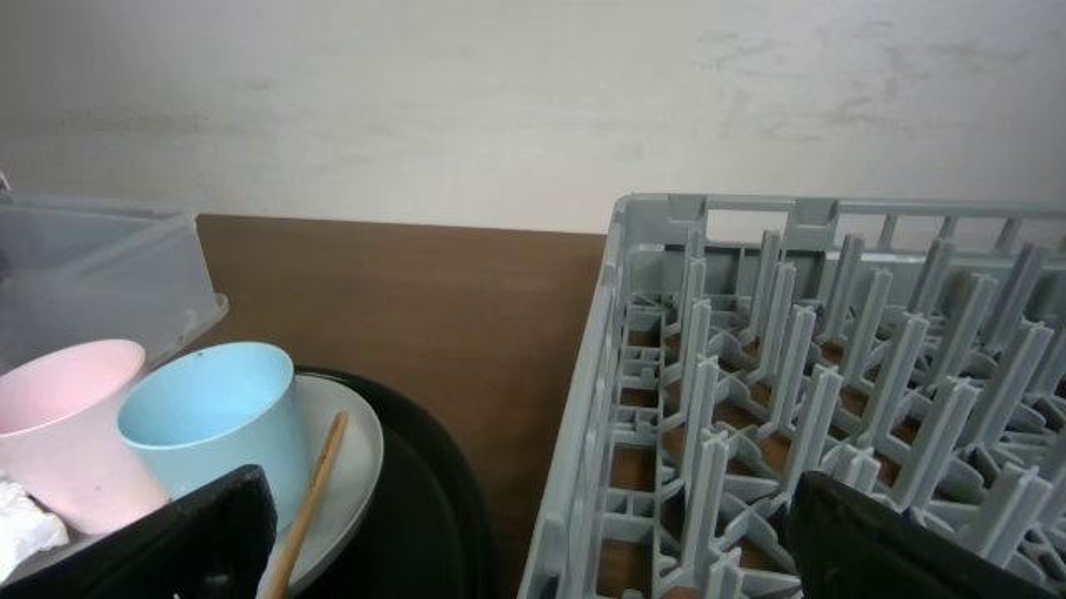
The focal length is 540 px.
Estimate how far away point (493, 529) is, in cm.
27.5
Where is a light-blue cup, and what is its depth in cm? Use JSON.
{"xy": [209, 415], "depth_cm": 27.9}
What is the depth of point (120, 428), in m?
0.232
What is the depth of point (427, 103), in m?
0.608
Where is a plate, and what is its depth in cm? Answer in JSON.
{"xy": [327, 398], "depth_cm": 36.1}
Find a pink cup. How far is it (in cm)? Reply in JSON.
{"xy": [69, 458], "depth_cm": 24.8}
